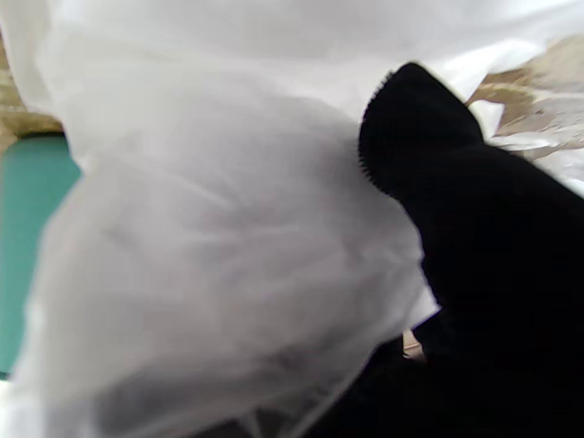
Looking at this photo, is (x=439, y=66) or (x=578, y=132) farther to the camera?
(x=578, y=132)

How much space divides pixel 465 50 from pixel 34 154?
0.23 metres

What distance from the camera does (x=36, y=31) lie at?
0.09 meters

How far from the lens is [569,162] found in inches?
14.04

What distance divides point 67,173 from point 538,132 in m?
0.32

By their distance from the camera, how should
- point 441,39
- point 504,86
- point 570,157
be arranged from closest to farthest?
1. point 441,39
2. point 504,86
3. point 570,157

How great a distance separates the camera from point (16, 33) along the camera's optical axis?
0.297 ft

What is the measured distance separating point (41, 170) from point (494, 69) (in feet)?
0.79

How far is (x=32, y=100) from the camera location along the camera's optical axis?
5.46 inches

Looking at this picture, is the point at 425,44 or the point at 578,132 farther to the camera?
the point at 578,132

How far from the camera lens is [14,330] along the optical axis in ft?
0.60

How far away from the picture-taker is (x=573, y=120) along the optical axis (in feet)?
0.72

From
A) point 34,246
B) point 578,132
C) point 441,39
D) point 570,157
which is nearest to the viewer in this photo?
point 441,39

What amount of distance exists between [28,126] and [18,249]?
7.3 centimetres

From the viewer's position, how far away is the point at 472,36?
4.34 inches

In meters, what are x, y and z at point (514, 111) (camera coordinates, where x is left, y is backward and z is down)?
(-0.124, -0.194, -0.060)

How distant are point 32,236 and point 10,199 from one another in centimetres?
2.8

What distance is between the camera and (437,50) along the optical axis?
0.12m

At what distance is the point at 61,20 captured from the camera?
84 mm

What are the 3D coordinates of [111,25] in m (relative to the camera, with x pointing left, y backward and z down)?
(0.049, -0.086, -0.052)

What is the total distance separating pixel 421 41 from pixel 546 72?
0.07m

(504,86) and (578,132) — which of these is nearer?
(504,86)

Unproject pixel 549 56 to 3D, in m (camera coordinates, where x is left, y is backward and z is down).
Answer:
(-0.094, -0.127, -0.059)
